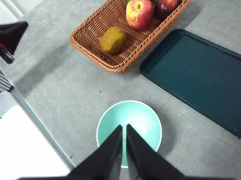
Measure how far the flat dark tray @ <195, 75> and the red-yellow apple @ <139, 14> are from each other. Measure in centimeters.
~19.5 centimetres
Measure how far the teal bowl @ <147, 116> and the golden oval fruit @ <113, 39> are from each other. Measure in centimeters.
~19.9 centimetres
Measure how far the dark red fruit @ <166, 6> and the brown wicker basket @ <94, 45> are from each other. Measure in centimeters.
~21.0 centimetres
Measure how far the spot at pixel <113, 40> and the spot at pixel <140, 164> are from each other. Measure in centimeters.
~36.8 centimetres
Measure how far the spot at pixel <83, 115> and the spot at pixel <122, 28> are from each other. Measure in centimeters.
~26.7 centimetres
